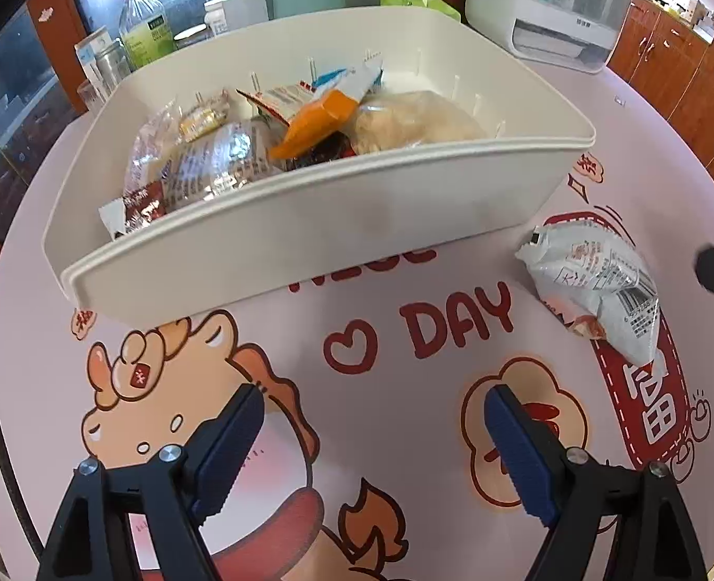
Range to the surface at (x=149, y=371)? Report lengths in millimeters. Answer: About 167 mm.
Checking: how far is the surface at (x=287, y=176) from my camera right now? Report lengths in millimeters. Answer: About 110 mm.
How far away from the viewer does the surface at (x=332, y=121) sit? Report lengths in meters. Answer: About 0.167 m.
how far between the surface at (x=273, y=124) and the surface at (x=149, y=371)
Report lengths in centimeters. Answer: About 18.5 cm.
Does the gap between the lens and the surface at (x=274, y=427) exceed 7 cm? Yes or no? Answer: Yes.
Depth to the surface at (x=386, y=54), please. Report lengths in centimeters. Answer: About 27.3 cm.
